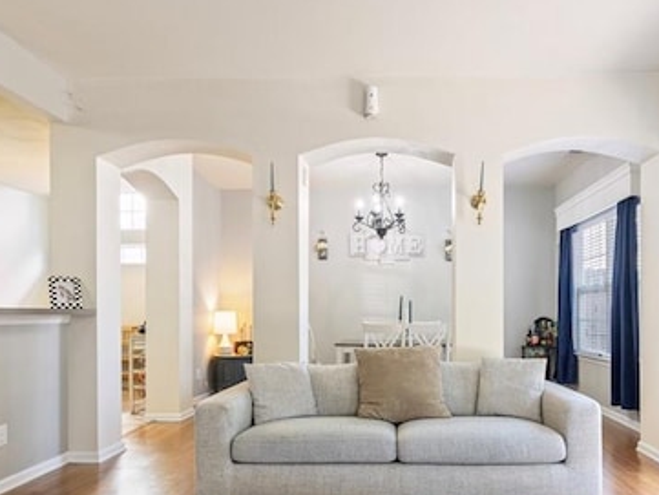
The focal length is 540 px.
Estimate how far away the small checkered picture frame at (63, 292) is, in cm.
397.1
